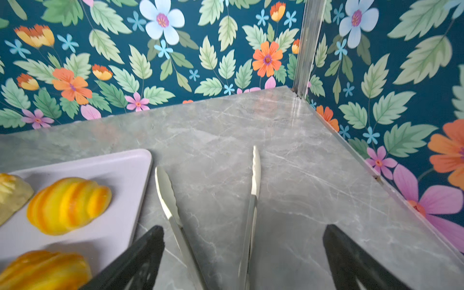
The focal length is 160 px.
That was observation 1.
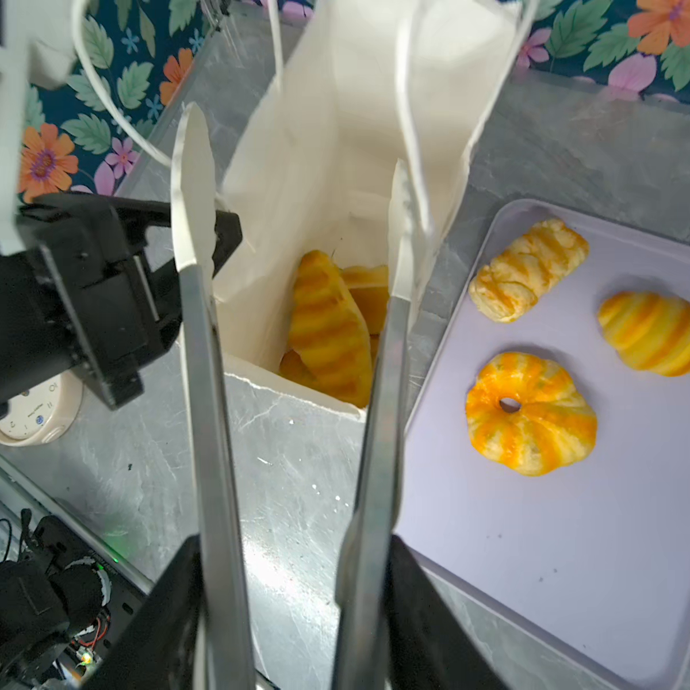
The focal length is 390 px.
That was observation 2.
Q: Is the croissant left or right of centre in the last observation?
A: right
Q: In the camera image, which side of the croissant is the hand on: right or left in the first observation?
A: right
